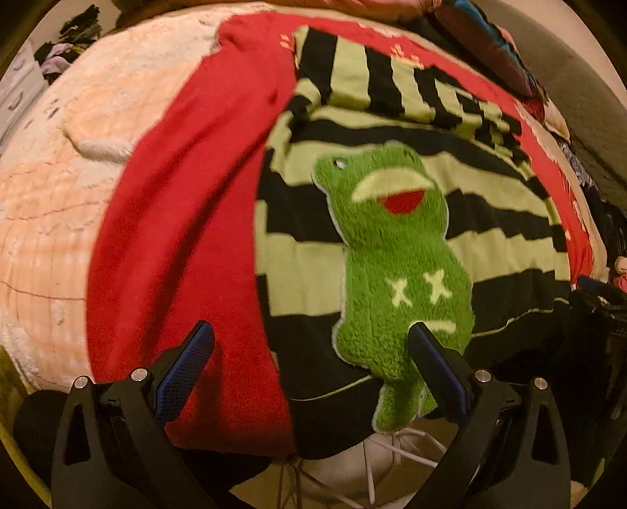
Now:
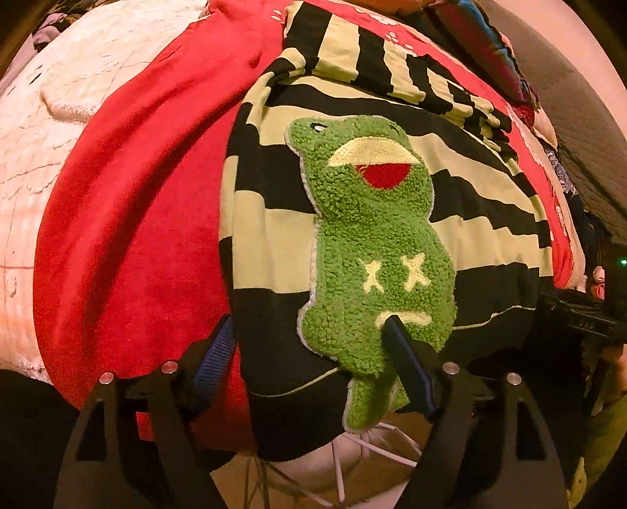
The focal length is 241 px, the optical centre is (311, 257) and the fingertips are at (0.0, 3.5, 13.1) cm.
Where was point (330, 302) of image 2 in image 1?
[357, 318]
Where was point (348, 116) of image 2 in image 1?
[365, 147]
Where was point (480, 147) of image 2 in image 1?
[491, 158]
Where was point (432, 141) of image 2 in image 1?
[444, 159]
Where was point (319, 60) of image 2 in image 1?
[332, 91]
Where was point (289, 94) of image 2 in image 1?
[309, 129]
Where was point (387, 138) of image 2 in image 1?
[402, 167]
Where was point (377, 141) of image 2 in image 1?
[394, 171]
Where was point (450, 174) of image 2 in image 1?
[463, 193]
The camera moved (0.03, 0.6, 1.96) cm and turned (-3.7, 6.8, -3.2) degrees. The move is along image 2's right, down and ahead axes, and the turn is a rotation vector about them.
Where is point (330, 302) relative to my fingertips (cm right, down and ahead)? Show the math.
In image 1: (357, 318)
Lens distortion: small
Corrected for the turn = (357, 318) rotated by (3.7, -6.8, 3.2) degrees = (325, 303)
Shift in x = 325 − 330 = -5 px, too small to triangulate
Depth ≈ 10.4 cm
Right of the camera = (x − centre x) × depth ÷ focal length = (330 − 311) × 10.4 ÷ 241 = 0.8 cm
Down from the camera = (y − centre y) × depth ÷ focal length = (302 − 257) × 10.4 ÷ 241 = 1.9 cm
From the fingertips = (right, down, depth) − fingertips = (0.8, 1.9, 10.4) − (0.0, 3.5, 13.1) = (0.8, -1.6, -2.7) cm
Between the fingers? no
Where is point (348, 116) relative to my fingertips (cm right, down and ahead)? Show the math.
In image 1: (365, 147)
Lens distortion: too large to triangulate
Depth ≈ 15.4 cm
Right of the camera ≈ 2.7 cm
Down from the camera ≈ -10.4 cm
From the fingertips = (right, down, depth) − fingertips = (2.7, -10.4, 15.4) − (0.0, 3.5, 13.1) = (2.7, -13.9, 2.3) cm
Between the fingers? no
